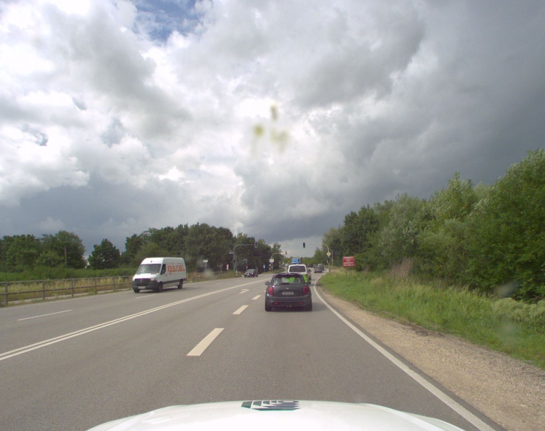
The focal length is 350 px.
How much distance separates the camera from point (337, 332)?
8.06m

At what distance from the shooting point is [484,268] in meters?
16.0

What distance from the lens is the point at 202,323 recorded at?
32.0 feet

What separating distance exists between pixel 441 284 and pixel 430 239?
8.98 ft

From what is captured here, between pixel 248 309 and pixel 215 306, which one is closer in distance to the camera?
pixel 248 309

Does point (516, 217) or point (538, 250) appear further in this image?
point (516, 217)

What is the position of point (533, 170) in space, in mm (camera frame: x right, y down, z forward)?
(10348, -1669, 14583)

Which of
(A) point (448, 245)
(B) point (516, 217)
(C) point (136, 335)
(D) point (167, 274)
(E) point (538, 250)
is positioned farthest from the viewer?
(D) point (167, 274)

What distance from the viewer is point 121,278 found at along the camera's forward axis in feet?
130

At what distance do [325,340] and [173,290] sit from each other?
22.4m

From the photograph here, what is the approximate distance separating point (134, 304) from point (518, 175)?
58.6 feet

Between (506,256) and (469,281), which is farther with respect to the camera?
(469,281)

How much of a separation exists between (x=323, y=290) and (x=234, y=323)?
15311 millimetres

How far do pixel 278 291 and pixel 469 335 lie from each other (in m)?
5.96

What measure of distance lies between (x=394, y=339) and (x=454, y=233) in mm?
12017

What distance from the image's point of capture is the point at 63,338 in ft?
25.5

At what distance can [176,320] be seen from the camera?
10.5 meters

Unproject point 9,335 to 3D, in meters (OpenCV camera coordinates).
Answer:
(-6.66, 2.99, 8.37)

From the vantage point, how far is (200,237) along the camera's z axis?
6439 cm

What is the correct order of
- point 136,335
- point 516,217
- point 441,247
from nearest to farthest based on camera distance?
point 136,335 → point 516,217 → point 441,247

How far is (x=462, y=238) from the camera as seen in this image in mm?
16579

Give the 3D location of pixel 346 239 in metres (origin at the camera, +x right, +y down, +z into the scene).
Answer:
(11.92, 4.06, 57.04)

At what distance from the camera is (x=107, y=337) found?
780cm
